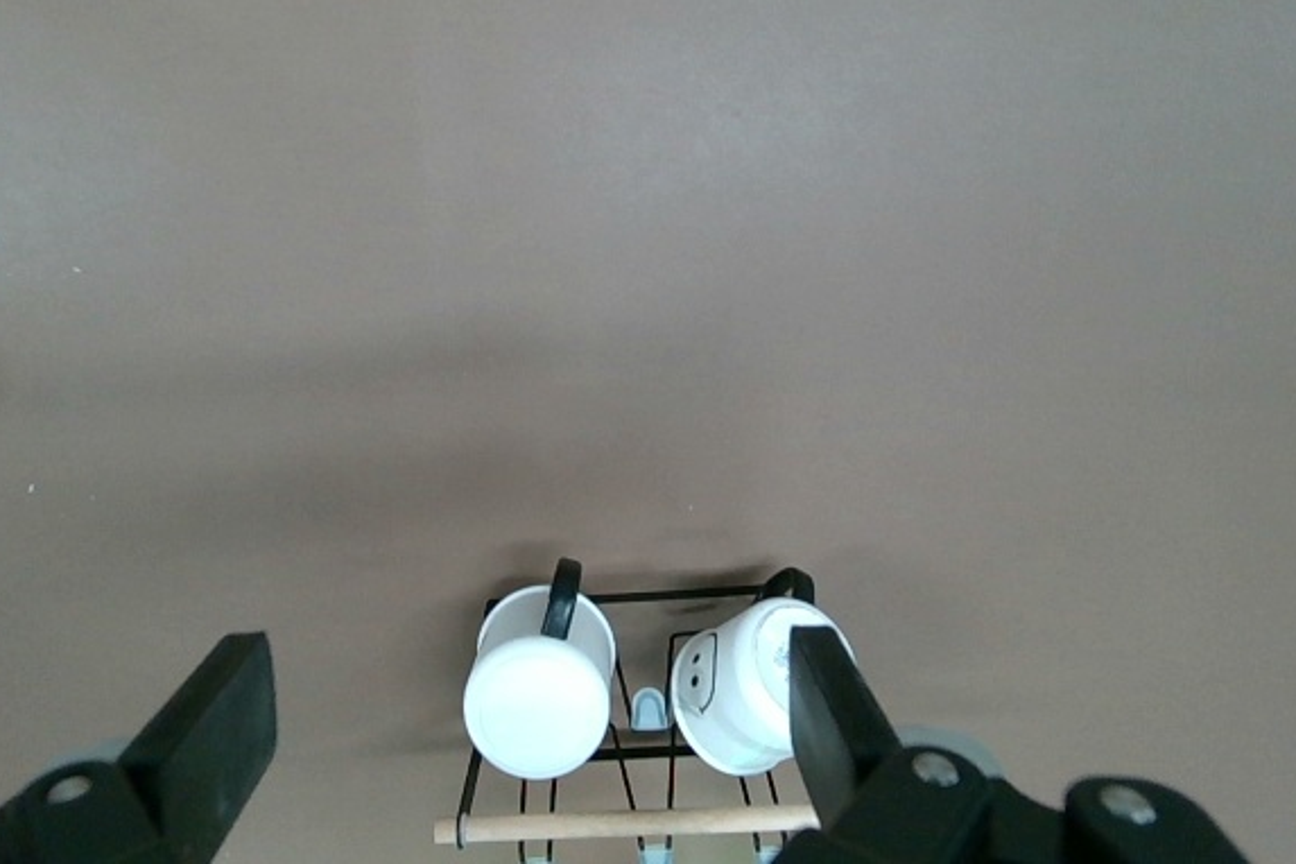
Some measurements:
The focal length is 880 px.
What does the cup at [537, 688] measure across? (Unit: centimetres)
I'd put it at 8.1 centimetres.
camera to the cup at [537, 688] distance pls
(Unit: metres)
0.517 metres, roughly.
